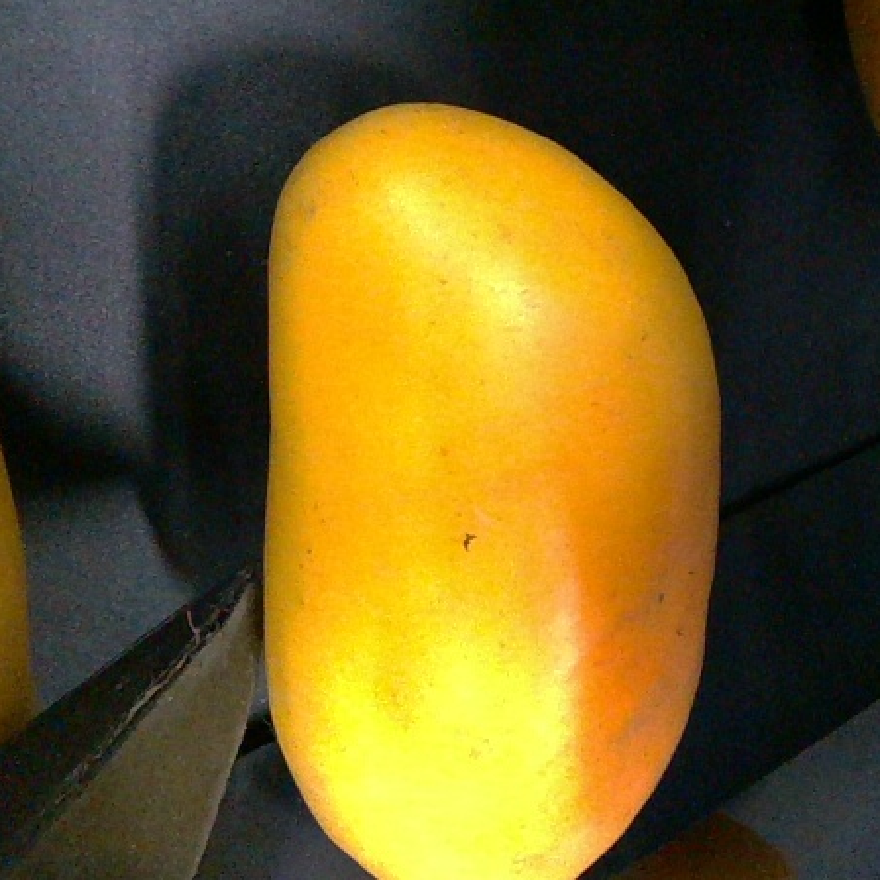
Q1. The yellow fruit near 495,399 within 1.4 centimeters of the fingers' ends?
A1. no

